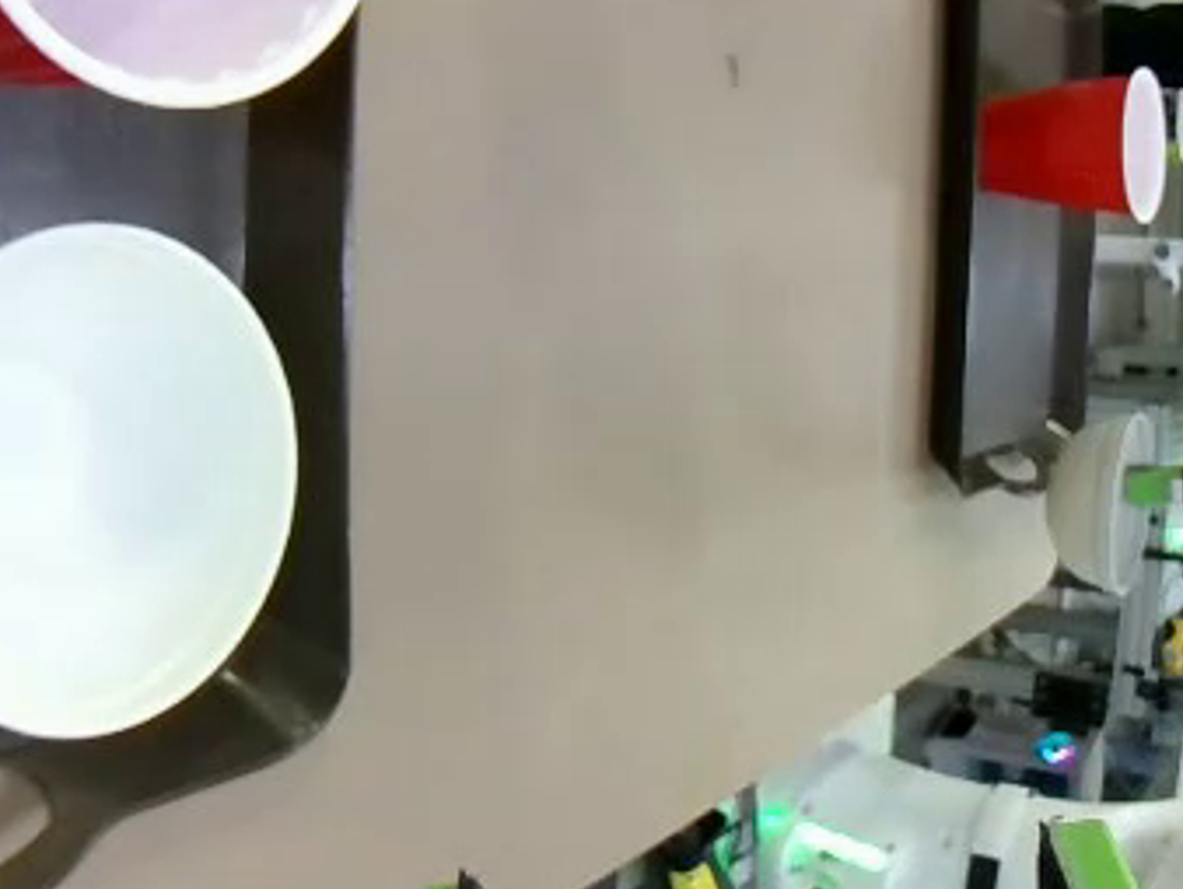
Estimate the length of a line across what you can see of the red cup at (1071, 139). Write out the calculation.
Actual size ≈ 8.1 cm
Opposite edges: (1071, 85), (1071, 208)
Size in the image = 208 - 85 = 123 px
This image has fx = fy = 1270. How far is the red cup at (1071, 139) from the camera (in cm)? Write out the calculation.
Distance = focal length × actual size / size in the image = 1270 × 8.1 / 123 = 83.6 cm
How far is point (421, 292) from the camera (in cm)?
40.9
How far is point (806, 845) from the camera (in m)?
0.963
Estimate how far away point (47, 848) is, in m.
0.271
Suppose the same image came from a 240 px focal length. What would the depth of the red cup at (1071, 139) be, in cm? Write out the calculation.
Distance = focal length × actual size / size in the image = 240 × 8.1 / 123 = 15.8 cm
